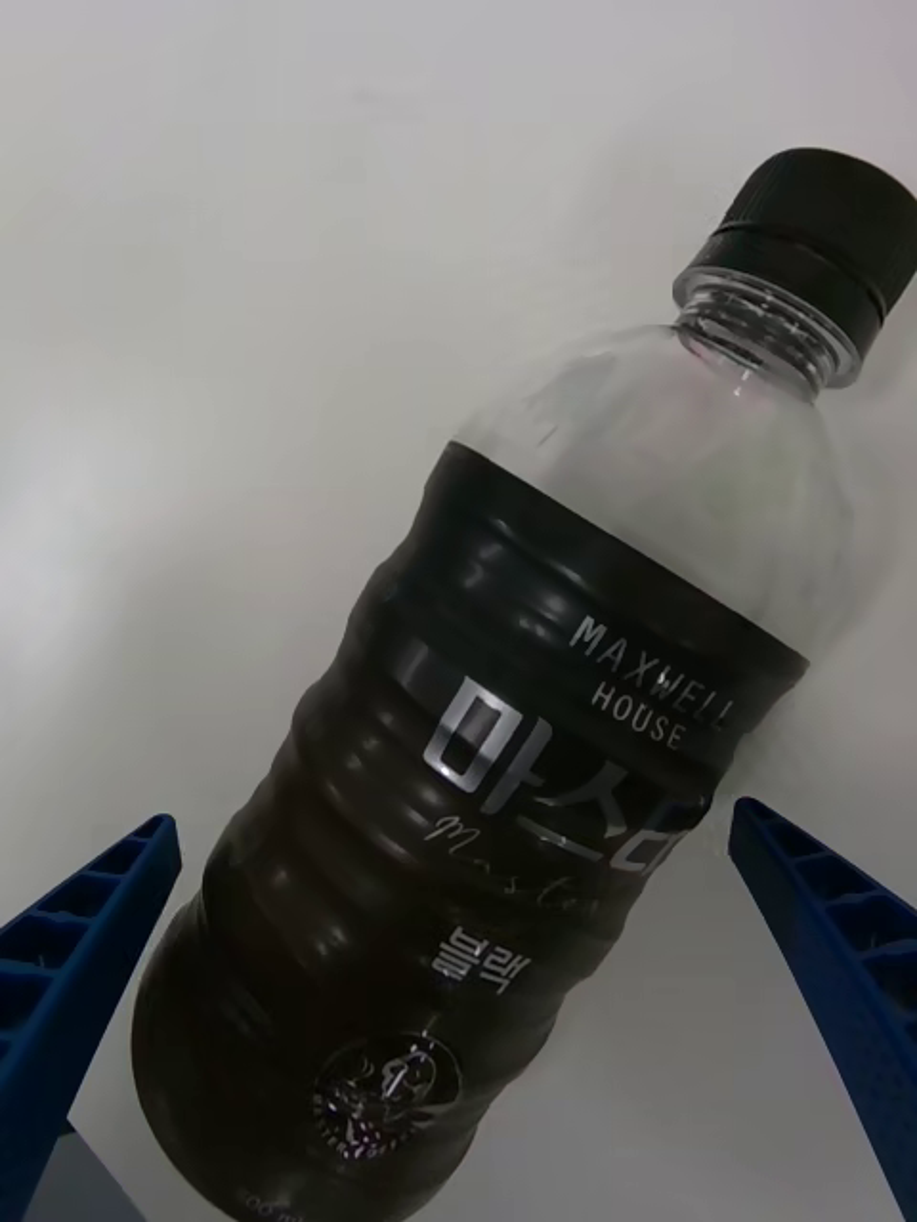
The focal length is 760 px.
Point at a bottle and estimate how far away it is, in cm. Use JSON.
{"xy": [577, 625], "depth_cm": 9.8}
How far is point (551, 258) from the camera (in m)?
0.174
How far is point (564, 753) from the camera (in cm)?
9.9
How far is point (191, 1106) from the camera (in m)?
0.115
